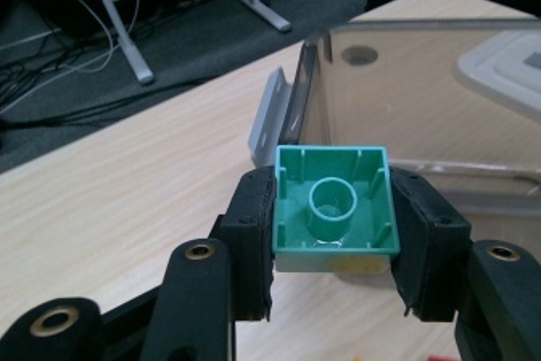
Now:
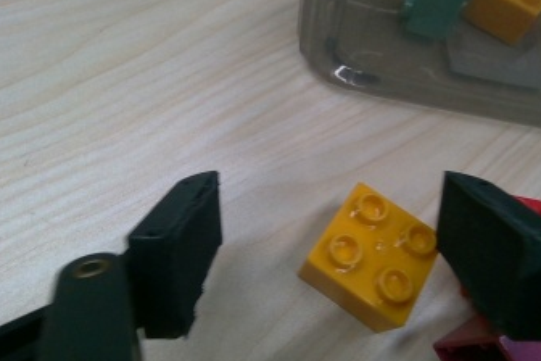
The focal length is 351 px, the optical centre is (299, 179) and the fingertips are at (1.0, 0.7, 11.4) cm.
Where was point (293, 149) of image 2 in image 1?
[324, 327]
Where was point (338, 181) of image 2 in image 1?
[350, 347]
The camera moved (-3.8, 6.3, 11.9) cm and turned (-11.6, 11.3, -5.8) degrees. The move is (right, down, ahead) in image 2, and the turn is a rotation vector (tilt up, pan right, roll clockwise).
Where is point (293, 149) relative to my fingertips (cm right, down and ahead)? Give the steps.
In image 1: (324, 327)
Lens distortion: small
With the camera's turn undone = (324, 327) rotated by (11.6, -11.3, 5.8) degrees = (244, 248)
Parallax in y = 248 - 149 = 99 px
Pixels from centre = 248 - 179 = 69 px
Depth = (focal length * move down - pixels from centre * move ahead) / parallax = (351 * 6.3 - 69 * 11.9) / 99 = (2211.3 - 821.1) / 99 = 1390.2 / 99 = 14.0 cm
Right of the camera = (x - centre x) * depth / focal length = (293 - 299) * 14.0 / 351 = -0.2 cm
Down from the camera = (y - centre y) * depth / focal length = (149 - 179) * 14.0 / 351 = -1.2 cm
Offset = (right, down, depth) - fingertips = (-0.2, -1.2, 14.0) - (1.0, 0.7, 11.4) = (-1.2, -1.9, 2.6) cm
Is that point where the fingertips would close? no
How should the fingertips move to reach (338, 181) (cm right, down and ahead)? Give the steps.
In image 1: (350, 347)
Lens distortion: small
With the camera's turn undone = (350, 347) rotated by (11.6, -11.3, 5.8) degrees = (267, 266)
Parallax in y = 266 - 181 = 85 px
Pixels from centre = 266 - 179 = 87 px
Depth = (focal length * move down - pixels from centre * move ahead) / parallax = (351 * 6.3 - 87 * 11.9) / 85 = (2211.3 - 1035.3) / 85 = 1176 / 85 = 13.8 cm
Right of the camera = (x - centre x) * depth / focal length = (338 - 299) * 13.8 / 351 = 1.5 cm
Down from the camera = (y - centre y) * depth / focal length = (181 - 179) * 13.8 / 351 = 0.1 cm
Offset = (right, down, depth) - fingertips = (1.5, 0.1, 13.8) - (1.0, 0.7, 11.4) = (0.5, -0.6, 2.4) cm
Is that point where the fingertips would close? no
